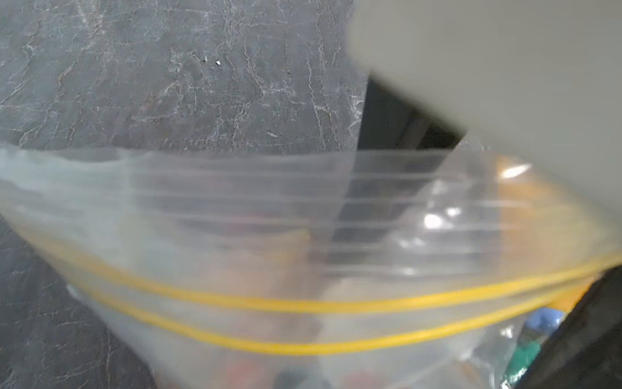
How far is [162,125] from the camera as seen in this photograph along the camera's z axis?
0.274m

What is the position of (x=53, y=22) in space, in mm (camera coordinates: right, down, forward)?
(-236, -149, 333)

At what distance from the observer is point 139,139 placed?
0.870ft

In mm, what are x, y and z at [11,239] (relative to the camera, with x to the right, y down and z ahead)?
(-175, 24, 220)

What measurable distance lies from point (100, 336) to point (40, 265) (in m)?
0.056

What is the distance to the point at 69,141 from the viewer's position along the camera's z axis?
0.260 meters

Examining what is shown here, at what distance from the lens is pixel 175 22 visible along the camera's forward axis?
34.4 cm

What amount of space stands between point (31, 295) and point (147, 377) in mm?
79

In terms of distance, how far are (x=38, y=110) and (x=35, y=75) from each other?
0.042m

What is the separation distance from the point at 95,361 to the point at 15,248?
8.4 centimetres

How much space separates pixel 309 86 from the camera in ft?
1.002

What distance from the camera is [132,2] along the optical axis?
35.7 cm

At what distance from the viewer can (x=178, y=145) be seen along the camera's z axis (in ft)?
0.866

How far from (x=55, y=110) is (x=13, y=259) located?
0.375 ft

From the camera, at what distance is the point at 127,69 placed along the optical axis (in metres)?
0.304

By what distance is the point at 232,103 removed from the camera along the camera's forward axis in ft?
0.954

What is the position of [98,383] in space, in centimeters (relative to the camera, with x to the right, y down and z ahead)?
(-10.1, 8.3, 18.4)
